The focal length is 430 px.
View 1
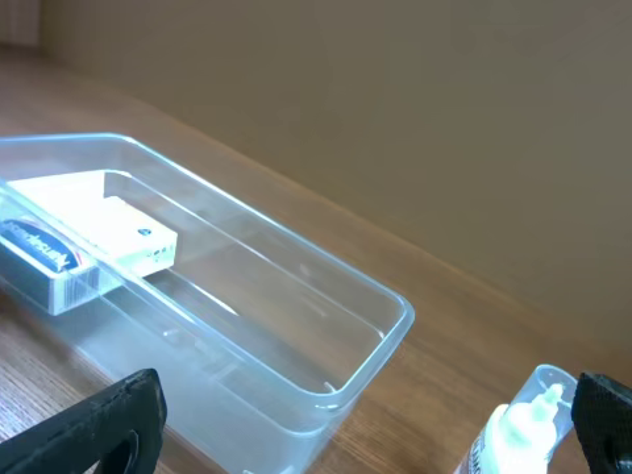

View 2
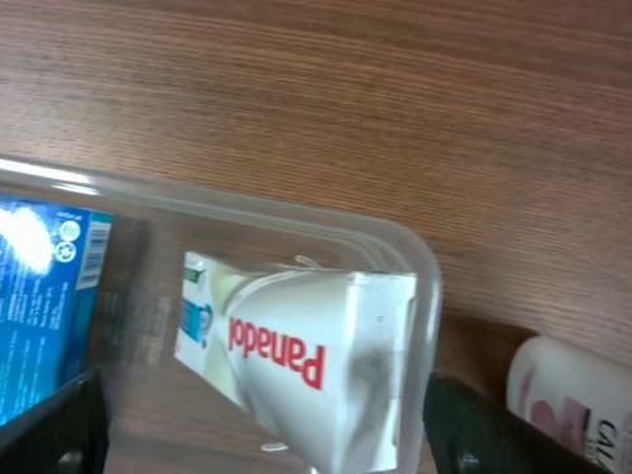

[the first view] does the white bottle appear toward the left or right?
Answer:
right
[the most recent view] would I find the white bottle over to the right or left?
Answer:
right
